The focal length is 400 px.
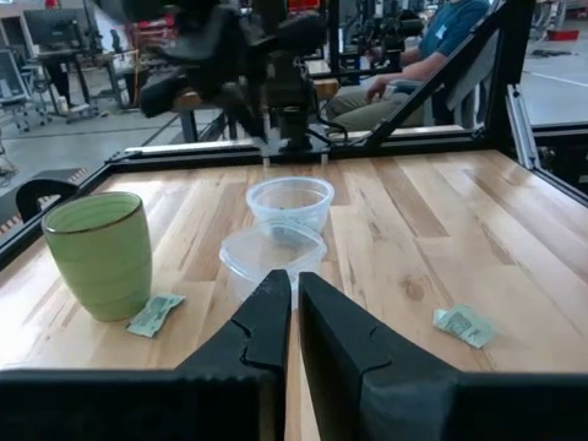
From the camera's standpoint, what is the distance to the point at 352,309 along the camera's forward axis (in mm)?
83

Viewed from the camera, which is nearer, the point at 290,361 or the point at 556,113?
the point at 290,361

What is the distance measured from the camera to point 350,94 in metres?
1.807

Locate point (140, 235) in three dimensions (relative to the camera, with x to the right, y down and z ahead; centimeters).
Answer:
(-14.3, 1.4, 35.8)

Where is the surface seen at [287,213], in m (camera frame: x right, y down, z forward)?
(-0.009, -0.007, 0.449)

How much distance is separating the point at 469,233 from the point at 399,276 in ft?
0.426

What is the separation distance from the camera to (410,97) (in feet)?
2.447

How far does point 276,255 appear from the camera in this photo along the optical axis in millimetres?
446

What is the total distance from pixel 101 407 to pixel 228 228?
0.512m

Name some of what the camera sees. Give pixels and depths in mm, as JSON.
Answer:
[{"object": "green cup", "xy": [99, 255], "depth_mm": 332}]

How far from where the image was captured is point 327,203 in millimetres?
475

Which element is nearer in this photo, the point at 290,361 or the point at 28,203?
the point at 290,361

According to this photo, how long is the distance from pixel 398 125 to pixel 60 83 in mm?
4814

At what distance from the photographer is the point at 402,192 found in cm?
61.1

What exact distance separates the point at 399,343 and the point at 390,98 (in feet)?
5.802

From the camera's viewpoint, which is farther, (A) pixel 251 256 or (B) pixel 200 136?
(B) pixel 200 136

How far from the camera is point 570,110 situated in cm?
307.4

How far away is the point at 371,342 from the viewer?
6.9 centimetres
